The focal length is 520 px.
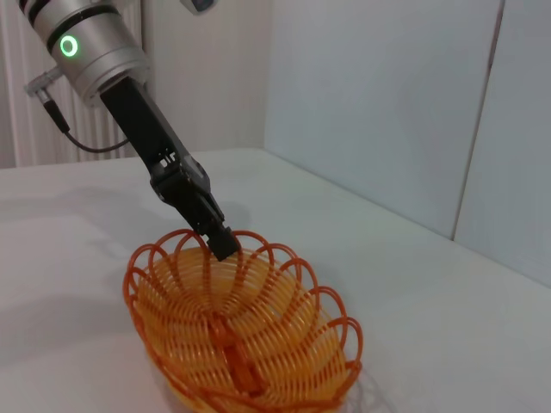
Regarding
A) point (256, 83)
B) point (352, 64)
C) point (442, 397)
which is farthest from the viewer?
point (256, 83)

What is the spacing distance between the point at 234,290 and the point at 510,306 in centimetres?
20.9

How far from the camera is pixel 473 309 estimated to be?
39.1 cm

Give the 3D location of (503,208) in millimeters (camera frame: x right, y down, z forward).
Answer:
(205, 1, 485)

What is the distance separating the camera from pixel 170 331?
12.90 inches

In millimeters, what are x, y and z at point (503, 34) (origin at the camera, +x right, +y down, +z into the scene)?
(195, -152, 462)

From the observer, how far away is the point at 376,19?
594mm

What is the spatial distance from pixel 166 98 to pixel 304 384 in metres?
1.473

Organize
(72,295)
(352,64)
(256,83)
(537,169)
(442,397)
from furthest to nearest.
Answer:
(256,83) → (352,64) → (537,169) → (72,295) → (442,397)

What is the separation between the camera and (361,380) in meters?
0.306

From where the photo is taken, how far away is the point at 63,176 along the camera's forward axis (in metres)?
0.620

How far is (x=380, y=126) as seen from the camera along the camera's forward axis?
2.000 feet

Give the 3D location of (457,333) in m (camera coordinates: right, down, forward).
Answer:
(0.121, 0.086, 0.359)

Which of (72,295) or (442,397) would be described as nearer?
(442,397)

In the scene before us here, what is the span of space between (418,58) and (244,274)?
318 mm

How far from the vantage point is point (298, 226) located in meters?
0.519

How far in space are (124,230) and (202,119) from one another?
3.140 feet

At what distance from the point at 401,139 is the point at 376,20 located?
0.139m

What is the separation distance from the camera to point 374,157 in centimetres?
62.7

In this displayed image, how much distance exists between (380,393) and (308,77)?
20.25 inches

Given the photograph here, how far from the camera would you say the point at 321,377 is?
298mm

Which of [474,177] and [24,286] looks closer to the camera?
[24,286]

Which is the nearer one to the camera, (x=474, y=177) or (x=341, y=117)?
(x=474, y=177)
